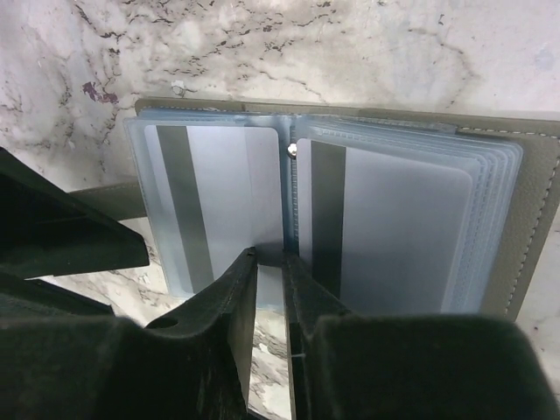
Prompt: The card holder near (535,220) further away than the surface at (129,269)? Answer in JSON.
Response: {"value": false}

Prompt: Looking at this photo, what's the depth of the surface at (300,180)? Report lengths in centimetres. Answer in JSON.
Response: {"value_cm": 11.9}

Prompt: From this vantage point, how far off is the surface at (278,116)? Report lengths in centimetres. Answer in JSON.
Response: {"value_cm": 12.5}

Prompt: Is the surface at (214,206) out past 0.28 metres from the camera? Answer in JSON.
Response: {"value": false}

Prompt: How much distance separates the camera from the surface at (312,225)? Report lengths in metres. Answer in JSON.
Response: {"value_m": 0.124}

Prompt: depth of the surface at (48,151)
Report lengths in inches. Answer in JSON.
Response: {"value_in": 8.6}

